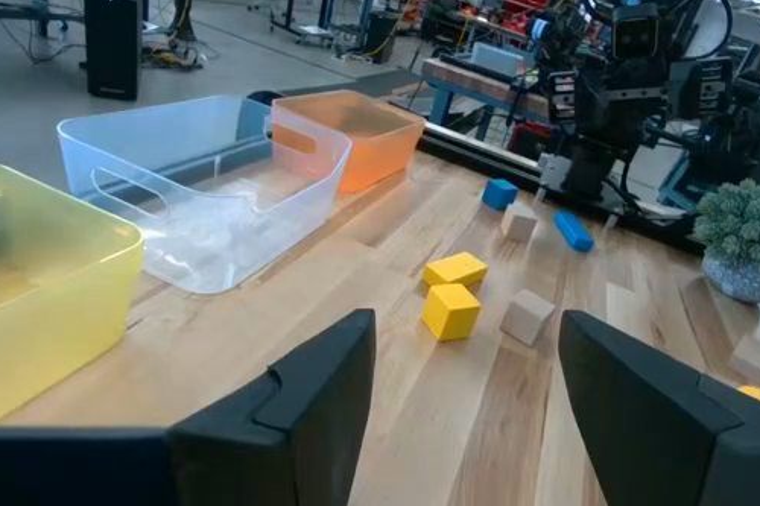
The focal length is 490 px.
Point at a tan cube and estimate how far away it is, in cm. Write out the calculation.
Position in the image: (528, 312)
Endpoints: (515, 336), (538, 296)
Size in pixels = √((538 − 515)² + (336 − 296)²) = 46 px
Actual size ≈ 3.7 cm
Depth = focal length × actual size / size in pixels = 490 × 3.7 / 46 = 39.4 cm
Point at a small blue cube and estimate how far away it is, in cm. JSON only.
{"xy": [500, 190], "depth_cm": 62.8}
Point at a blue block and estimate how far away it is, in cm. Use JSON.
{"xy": [575, 234], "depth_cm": 60.0}
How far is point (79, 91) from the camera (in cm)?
290.1
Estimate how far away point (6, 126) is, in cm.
229.3
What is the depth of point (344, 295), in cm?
38.2
